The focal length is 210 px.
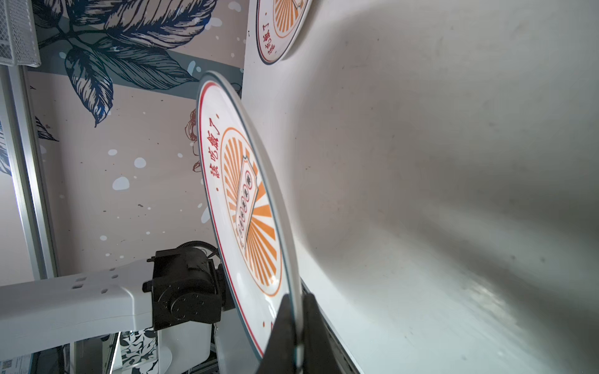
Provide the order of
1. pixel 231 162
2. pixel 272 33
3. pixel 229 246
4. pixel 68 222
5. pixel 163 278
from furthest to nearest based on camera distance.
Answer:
1. pixel 68 222
2. pixel 272 33
3. pixel 163 278
4. pixel 229 246
5. pixel 231 162

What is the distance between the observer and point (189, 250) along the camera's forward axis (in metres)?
0.307

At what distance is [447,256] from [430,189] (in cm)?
3.5

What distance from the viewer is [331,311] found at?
0.656 feet

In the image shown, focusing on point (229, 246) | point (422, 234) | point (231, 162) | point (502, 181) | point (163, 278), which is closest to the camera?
point (502, 181)

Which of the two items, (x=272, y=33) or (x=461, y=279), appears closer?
(x=461, y=279)

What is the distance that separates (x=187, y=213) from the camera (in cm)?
56.9

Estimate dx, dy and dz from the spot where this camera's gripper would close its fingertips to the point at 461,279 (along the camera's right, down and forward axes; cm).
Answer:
(8.5, -0.4, 1.4)

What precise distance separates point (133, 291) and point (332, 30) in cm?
32.7

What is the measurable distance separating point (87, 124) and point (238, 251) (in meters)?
0.465

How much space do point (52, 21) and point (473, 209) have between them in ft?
2.053

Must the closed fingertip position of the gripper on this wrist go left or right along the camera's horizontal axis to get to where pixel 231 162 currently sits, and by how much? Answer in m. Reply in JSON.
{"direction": "left", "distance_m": 0.049}

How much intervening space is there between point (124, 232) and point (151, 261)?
1.072 ft

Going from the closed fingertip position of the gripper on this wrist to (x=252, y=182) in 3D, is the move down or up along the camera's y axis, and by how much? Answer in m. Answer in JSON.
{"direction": "up", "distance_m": 0.051}

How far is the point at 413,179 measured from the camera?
0.129 metres

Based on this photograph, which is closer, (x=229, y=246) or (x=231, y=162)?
(x=231, y=162)

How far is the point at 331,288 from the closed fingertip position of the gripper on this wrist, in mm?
118

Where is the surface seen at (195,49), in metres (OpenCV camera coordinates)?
(-0.225, -0.276, 0.459)

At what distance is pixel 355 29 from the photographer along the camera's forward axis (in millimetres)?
168

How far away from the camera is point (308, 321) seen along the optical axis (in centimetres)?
7.6

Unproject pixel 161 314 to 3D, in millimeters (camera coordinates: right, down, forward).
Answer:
(-161, 143, 246)

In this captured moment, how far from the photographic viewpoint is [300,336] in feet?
0.236

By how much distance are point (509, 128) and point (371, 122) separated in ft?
0.255

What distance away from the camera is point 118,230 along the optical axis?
19.89 inches

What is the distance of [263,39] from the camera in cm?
31.4

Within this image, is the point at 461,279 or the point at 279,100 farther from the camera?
the point at 279,100

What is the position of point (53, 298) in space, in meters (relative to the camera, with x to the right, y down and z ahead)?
(-0.245, 0.107, 0.210)
